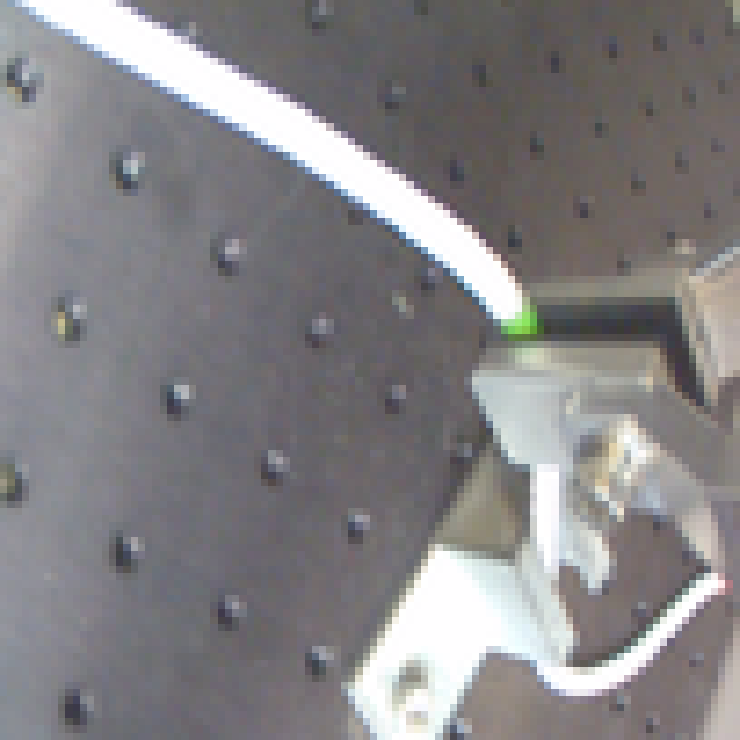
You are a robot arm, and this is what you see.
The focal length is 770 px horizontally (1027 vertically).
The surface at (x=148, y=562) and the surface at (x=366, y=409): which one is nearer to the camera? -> The surface at (x=148, y=562).
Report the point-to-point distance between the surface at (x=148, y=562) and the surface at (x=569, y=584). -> Approximately 13.1 centimeters.
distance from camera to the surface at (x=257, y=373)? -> Approximately 15.8 centimeters.
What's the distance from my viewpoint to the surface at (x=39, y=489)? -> Approximately 12.9 centimeters.
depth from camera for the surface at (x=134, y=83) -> Approximately 14.3 centimeters.
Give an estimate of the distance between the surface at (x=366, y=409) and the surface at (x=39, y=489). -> Approximately 7.5 centimeters.
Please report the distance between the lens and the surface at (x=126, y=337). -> Approximately 14.1 centimeters.
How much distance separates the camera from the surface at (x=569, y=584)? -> Approximately 22.2 centimeters.
